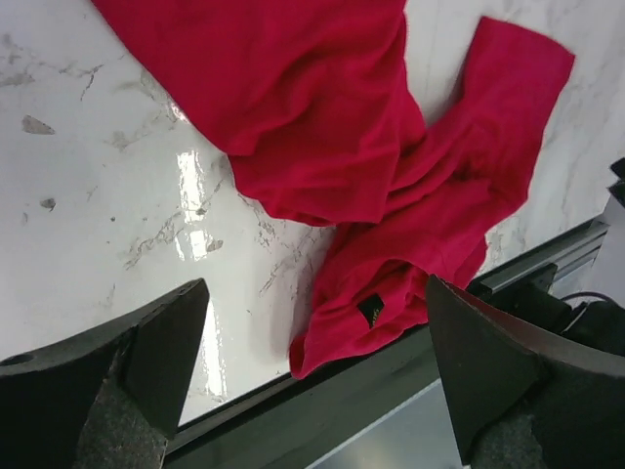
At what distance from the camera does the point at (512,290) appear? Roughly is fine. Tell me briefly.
About 20 inches.
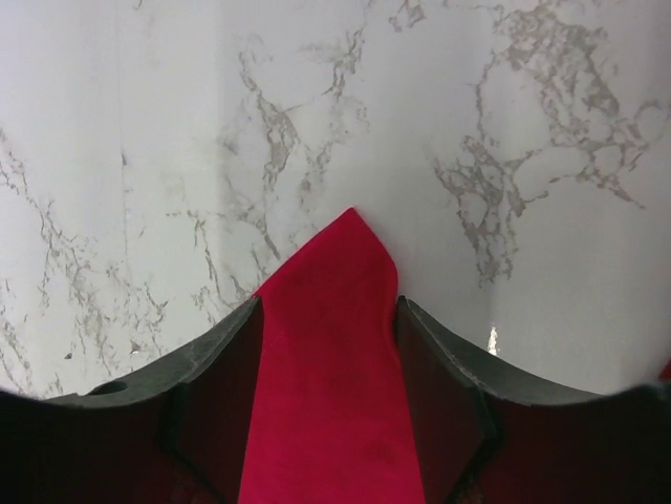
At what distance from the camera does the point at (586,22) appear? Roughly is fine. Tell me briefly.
About 5 inches.
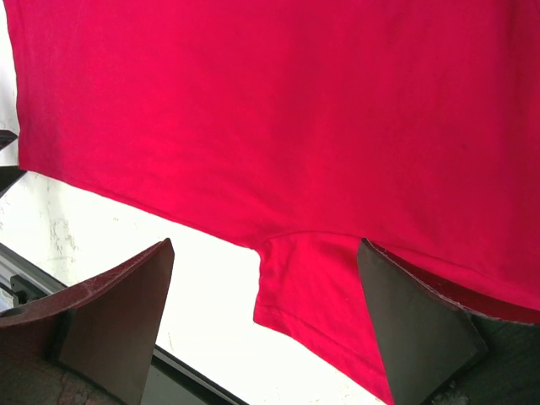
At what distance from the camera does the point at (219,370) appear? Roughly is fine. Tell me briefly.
About 13 inches.
